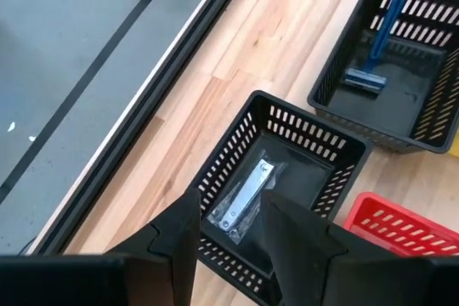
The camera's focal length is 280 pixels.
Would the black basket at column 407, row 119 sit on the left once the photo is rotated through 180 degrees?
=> Yes
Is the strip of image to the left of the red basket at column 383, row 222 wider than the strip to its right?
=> Yes
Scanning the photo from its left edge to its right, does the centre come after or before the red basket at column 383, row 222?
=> Before
